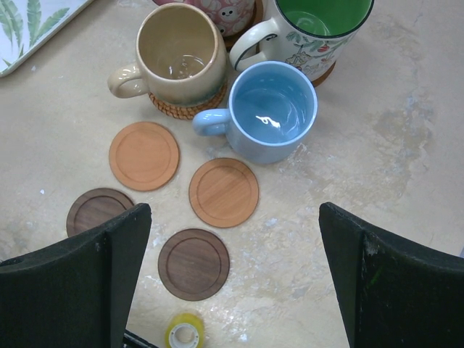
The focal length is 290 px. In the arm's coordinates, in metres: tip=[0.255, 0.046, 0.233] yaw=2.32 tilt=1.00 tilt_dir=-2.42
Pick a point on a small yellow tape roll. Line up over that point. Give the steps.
Small yellow tape roll: pixel (185, 329)
Where the gripper would land: (229, 208)
Offset right in the picture ≈ -0.055 m
Offset up in the picture ≈ -0.150 m
Picture right, in the arm's axes = (cos(yaw), sin(yaw)) = (cos(2.32), sin(2.32)) = (-0.681, 0.732)
Picture up, in the arm's axes = (-sin(yaw), cos(yaw)) = (-0.732, -0.681)
Move = offset right × picture right + offset up × picture up = -0.055 × (-0.681, 0.732) + (-0.150) × (-0.732, -0.681) = (0.147, 0.062) m
New position = tip + move = (0.255, 0.046) + (0.147, 0.062) = (0.402, 0.108) m
Length of the move = √(0.147² + 0.062²) = 0.160 m
Lined up to begin with (within 0.02 m)? 0.160 ≥ 0.02, so no
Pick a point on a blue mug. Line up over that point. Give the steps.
Blue mug: pixel (270, 115)
Where the gripper would land: (229, 208)
Offset right in the picture ≈ 0.052 m
Offset up in the picture ≈ 0.121 m
Picture right, in the arm's axes = (cos(yaw), sin(yaw)) = (cos(2.32), sin(2.32)) = (-0.681, 0.732)
Picture up, in the arm's axes = (-sin(yaw), cos(yaw)) = (-0.732, -0.681)
Move = offset right × picture right + offset up × picture up = 0.052 × (-0.681, 0.732) + 0.121 × (-0.732, -0.681) = (-0.124, -0.044) m
New position = tip + move = (0.255, 0.046) + (-0.124, -0.044) = (0.131, 0.002) m
Length of the move = √((-0.124)² + (-0.044)²) = 0.132 m
Lined up to begin with (within 0.02 m)? 0.132 ≥ 0.02, so no
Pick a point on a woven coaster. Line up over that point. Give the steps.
Woven coaster: pixel (179, 115)
Where the gripper would land: (229, 208)
Offset right in the picture ≈ -0.066 m
Offset up in the picture ≈ 0.121 m
Picture right, in the arm's axes = (cos(yaw), sin(yaw)) = (cos(2.32), sin(2.32)) = (-0.681, 0.732)
Picture up, in the arm's axes = (-sin(yaw), cos(yaw)) = (-0.732, -0.681)
Move = offset right × picture right + offset up × picture up = -0.066 × (-0.681, 0.732) + 0.121 × (-0.732, -0.681) = (-0.044, -0.131) m
New position = tip + move = (0.255, 0.046) + (-0.044, -0.131) = (0.211, -0.085) m
Length of the move = √((-0.044)² + (-0.131)²) = 0.138 m
Lined up to begin with (within 0.02 m)? 0.138 ≥ 0.02, so no
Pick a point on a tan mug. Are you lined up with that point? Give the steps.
Tan mug: pixel (179, 65)
Where the gripper would land: (229, 208)
Offset right in the picture ≈ -0.066 m
Offset up in the picture ≈ 0.186 m
Picture right, in the arm's axes = (cos(yaw), sin(yaw)) = (cos(2.32), sin(2.32)) = (-0.681, 0.732)
Picture up, in the arm's axes = (-sin(yaw), cos(yaw)) = (-0.732, -0.681)
Move = offset right × picture right + offset up × picture up = -0.066 × (-0.681, 0.732) + 0.186 × (-0.732, -0.681) = (-0.091, -0.175) m
New position = tip + move = (0.255, 0.046) + (-0.091, -0.175) = (0.164, -0.129) m
Length of the move = √((-0.091)² + (-0.175)²) = 0.197 m
Lined up (within 0.02 m)? 0.197 ≥ 0.02, so no
